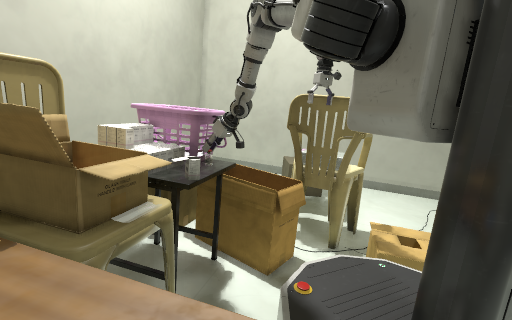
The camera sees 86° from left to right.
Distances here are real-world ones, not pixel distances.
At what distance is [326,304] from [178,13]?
2.64 metres

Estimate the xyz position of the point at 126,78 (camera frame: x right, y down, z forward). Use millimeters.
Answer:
(-952, -599, 2035)

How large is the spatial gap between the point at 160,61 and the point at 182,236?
1611 mm

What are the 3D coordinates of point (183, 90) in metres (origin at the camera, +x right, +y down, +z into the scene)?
(-0.724, -0.694, 2.766)

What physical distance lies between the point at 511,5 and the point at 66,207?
818 millimetres

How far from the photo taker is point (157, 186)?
87.3 centimetres

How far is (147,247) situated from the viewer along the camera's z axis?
51.31 inches

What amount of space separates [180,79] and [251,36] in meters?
2.06

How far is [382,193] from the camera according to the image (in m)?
2.58

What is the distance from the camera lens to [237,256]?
4.154ft

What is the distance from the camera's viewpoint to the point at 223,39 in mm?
2908

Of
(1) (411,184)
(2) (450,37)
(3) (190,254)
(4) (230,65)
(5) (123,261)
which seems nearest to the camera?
(2) (450,37)

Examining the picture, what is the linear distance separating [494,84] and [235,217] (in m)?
1.03

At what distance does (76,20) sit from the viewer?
1.61m

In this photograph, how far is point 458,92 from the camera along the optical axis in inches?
18.53

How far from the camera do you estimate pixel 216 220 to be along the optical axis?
1.21 metres

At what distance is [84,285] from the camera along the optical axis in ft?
1.21

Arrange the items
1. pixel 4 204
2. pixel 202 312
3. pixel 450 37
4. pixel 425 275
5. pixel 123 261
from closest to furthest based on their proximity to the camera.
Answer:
pixel 202 312 → pixel 450 37 → pixel 425 275 → pixel 4 204 → pixel 123 261

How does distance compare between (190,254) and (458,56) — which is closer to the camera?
(458,56)

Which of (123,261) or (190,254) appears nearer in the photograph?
(123,261)

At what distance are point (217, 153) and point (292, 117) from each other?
185.4 centimetres

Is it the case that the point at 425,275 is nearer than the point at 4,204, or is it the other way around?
the point at 425,275

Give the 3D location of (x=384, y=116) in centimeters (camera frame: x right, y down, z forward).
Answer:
(22.8, -7.7, 49.2)
